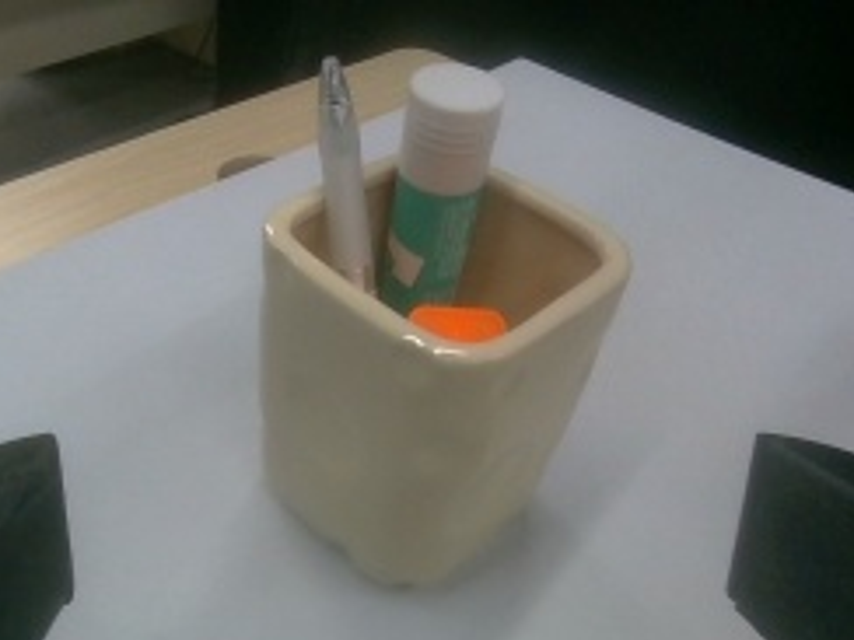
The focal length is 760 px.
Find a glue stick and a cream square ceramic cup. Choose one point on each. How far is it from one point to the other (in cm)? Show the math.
Glue stick: pixel (453, 113), depth ≈ 19.3 cm
Cream square ceramic cup: pixel (418, 421), depth ≈ 18.6 cm
Gap across the image ≈ 7.9 cm
Depth gap = 19.3 - 18.6 = 0.7 cm
Distance = √(gap across the image² + depth gap²) = √(7.9² + 0.7²) = 7.9 cm
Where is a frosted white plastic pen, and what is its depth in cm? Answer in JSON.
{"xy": [351, 243], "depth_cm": 21.8}
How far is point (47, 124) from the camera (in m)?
1.839
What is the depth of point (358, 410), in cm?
19.9
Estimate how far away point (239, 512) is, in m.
0.270
